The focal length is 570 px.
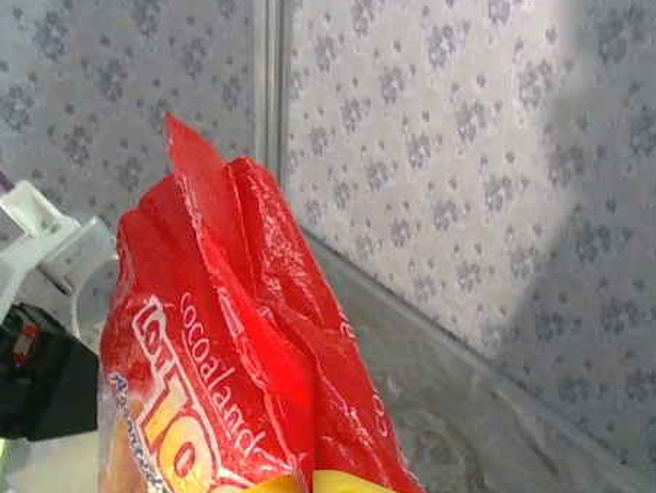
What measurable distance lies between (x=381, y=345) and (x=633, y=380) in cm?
29.9

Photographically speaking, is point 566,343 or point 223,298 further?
point 566,343

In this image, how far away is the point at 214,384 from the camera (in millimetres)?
108

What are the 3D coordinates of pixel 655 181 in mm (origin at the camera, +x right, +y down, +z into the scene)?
(301, -59, 536)

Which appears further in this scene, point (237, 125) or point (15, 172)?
point (237, 125)

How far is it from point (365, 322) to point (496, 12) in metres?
0.419

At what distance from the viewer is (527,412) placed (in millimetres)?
702

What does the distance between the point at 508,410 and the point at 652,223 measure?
11.17 inches

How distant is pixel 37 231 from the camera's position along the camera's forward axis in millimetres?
310

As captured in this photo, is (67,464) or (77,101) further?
(77,101)

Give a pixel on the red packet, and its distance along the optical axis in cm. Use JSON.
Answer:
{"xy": [223, 358], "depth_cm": 10.8}

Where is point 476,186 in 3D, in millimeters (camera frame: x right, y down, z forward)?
(174, -69, 680)

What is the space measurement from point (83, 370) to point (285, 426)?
0.259m

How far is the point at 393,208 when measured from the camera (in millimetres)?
795

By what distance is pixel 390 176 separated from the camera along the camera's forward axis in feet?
2.544

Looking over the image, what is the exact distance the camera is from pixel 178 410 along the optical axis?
0.115 m

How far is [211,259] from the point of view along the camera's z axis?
0.368ft

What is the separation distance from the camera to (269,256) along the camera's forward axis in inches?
4.91
